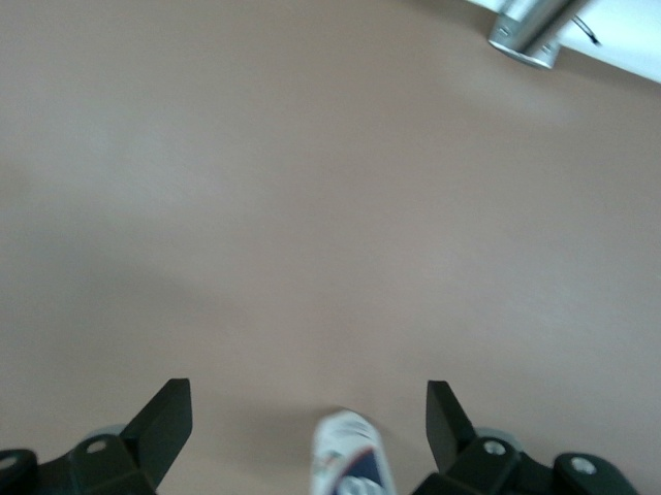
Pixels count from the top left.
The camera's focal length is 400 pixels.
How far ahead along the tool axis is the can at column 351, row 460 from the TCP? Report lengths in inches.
~7.8 in.
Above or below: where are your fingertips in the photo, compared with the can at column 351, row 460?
Above.
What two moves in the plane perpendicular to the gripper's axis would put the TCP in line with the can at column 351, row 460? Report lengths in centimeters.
Right by 2.7 cm, down by 15.3 cm.
